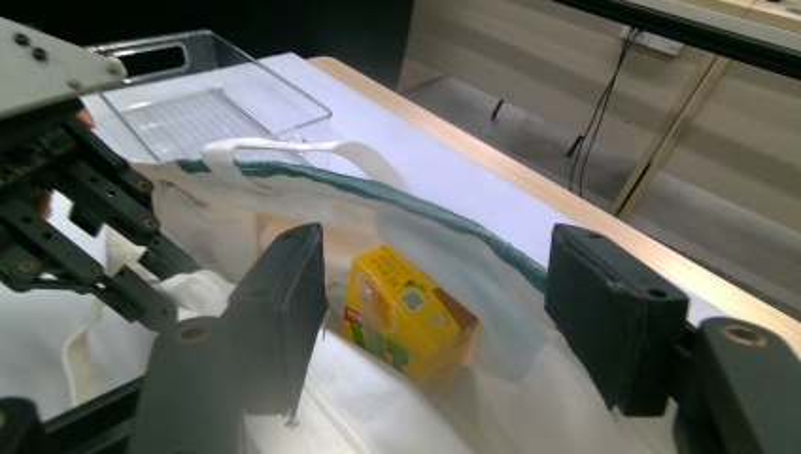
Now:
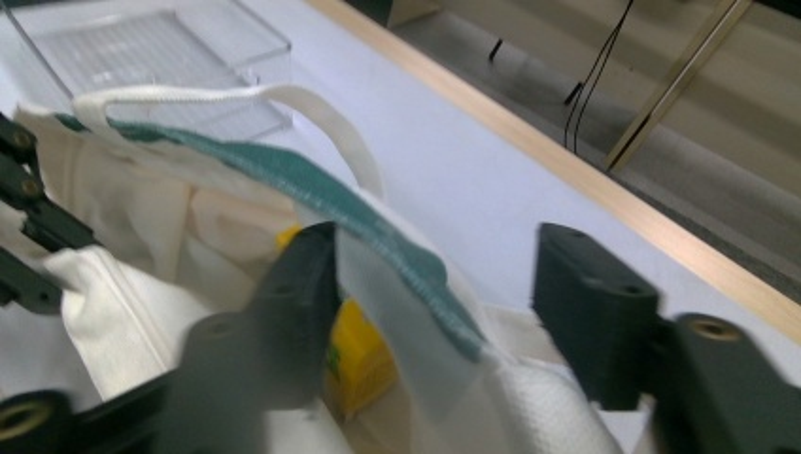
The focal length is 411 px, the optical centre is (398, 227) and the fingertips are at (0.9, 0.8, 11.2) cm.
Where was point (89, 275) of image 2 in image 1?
[203, 293]
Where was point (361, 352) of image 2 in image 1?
[433, 349]
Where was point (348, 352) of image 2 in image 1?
[421, 352]
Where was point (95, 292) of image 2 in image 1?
[209, 306]
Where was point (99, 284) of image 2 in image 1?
[213, 300]
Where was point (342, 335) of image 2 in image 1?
[416, 337]
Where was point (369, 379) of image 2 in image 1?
[434, 378]
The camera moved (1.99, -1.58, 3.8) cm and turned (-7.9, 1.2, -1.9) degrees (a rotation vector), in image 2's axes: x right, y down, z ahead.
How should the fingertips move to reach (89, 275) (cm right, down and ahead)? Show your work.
Same point in image 1: (203, 293)
Lens distortion: small
With the camera's turn undone = (203, 293) rotated by (7.9, -1.2, 1.9) degrees = (194, 230)
Shift in x = 194 − 89 = 105 px
Pixels from centre = 194 − 398 = -204 px
Depth = (focal length × move right − pixels from centre × move ahead) ÷ shift = (411 × 1.99 − (-204) × 3.8) ÷ 105 = (817.89 − (-775.2)) ÷ 105 = 1593.09 ÷ 105 = 15.2 cm
Right of the camera ≈ -11.6 cm
Down from the camera ≈ 1.8 cm
Offset = (right, down, depth) − fingertips = (-11.6, 1.8, 15.2) − (0.9, 0.8, 11.2) = (-12.5, 1.0, 4.0) cm
Is that point where the fingertips would close? no
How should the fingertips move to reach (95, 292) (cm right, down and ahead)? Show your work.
Same point in image 1: (209, 306)
Lens distortion: small
With the camera's turn undone = (209, 306) rotated by (7.9, -1.2, 1.9) degrees = (200, 243)
Shift in x = 200 − 95 = 105 px
Pixels from centre = 200 − 398 = -198 px
Depth = (focal length × move right − pixels from centre × move ahead) ÷ shift = (411 × 1.99 − (-198) × 3.8) ÷ 105 = (817.89 − (-752.4)) ÷ 105 = 1570.29 ÷ 105 = 15.0 cm
Right of the camera = (x − centre x) × depth ÷ focal length = (95 − 398) × 15.0 ÷ 411 = -11.1 cm
Down from the camera = (y − centre y) × depth ÷ focal length = (292 − 227) × 15.0 ÷ 411 = 2.4 cm
Offset = (right, down, depth) − fingertips = (-11.1, 2.4, 15.0) − (0.9, 0.8, 11.2) = (-12.0, 1.6, 3.8) cm
Is that point where the fingertips would close? no
